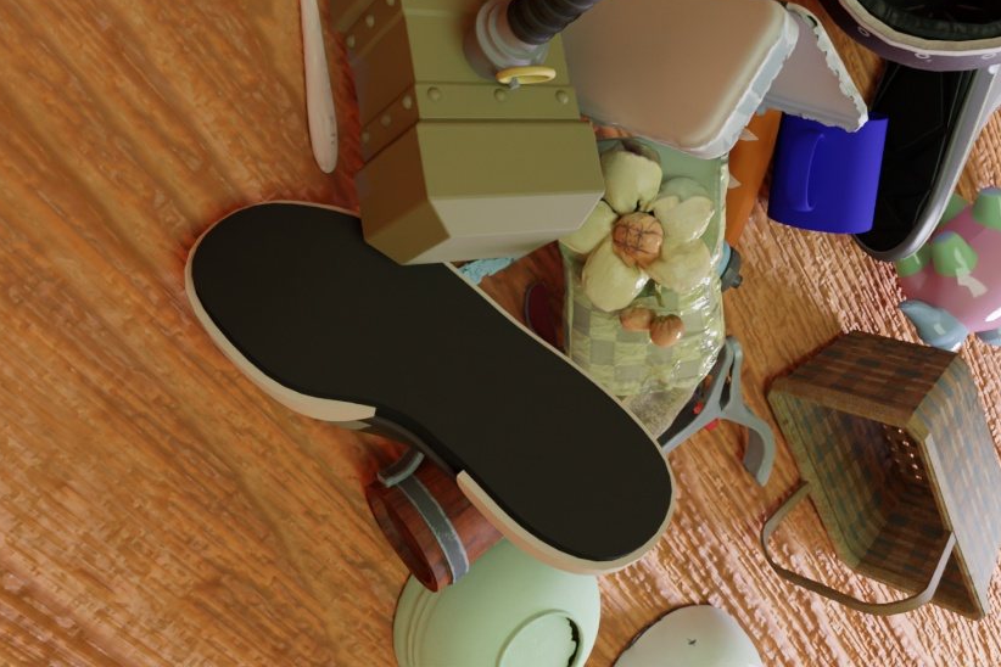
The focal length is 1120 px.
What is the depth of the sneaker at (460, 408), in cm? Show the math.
Opposite edges: (201, 236), (670, 520)
Actual span across the line of sight ≈ 31.1 cm
Span in pixels = √((670 - 201)² + (520 - 236)²) = 548 px
Depth = focal length · actual span / span in pixels = 1120 · 31.1 / 548 = 63.6 cm
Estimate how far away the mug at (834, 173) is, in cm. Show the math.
Opposite edges: (816, 121), (816, 231)
Actual span across the line of sight ≈ 8.1 cm
Span in pixels = 231 - 121 = 110 px
Depth = focal length · actual span / span in pixels = 1120 · 8.1 / 110 = 82.5 cm
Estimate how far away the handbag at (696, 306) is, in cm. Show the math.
Opposite edges: (646, 140), (641, 396)
Actual span across the line of sight ≈ 15.6 cm
Span in pixels = √((646 - 641)² + (396 - 140)²) = 256 px
Depth = focal length · actual span / span in pixels = 1120 · 15.6 / 256 = 68.2 cm
